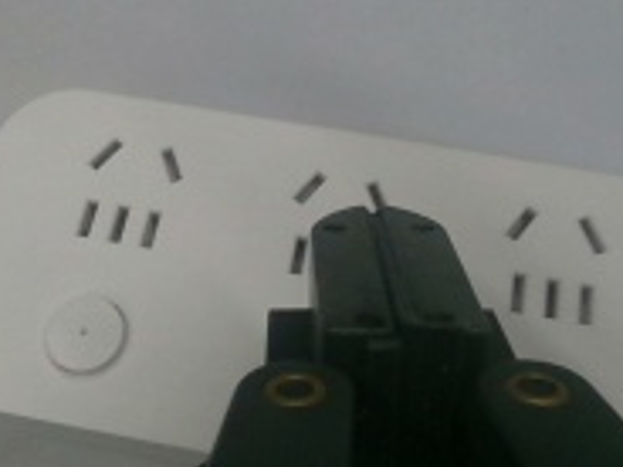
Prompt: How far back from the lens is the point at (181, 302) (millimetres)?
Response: 136 millimetres

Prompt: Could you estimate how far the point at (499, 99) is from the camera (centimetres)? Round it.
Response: 19 centimetres

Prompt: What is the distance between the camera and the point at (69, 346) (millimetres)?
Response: 132 millimetres

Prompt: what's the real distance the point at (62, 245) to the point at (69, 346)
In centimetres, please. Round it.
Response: 2 centimetres

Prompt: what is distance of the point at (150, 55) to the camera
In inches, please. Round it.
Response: 8 inches

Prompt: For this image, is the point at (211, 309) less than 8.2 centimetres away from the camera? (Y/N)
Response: N

